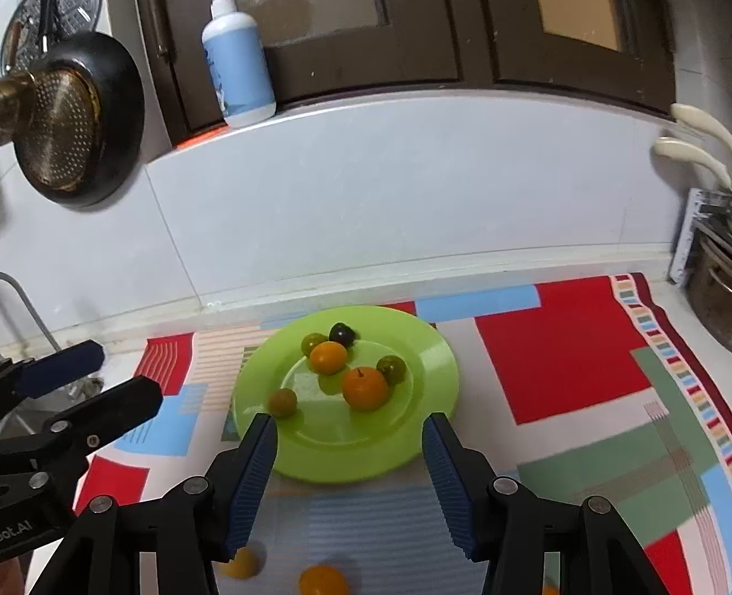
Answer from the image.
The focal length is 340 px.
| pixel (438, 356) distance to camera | 32 cm |
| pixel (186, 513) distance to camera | 6 cm |
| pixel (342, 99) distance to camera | 34 cm |
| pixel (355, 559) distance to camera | 19 cm |
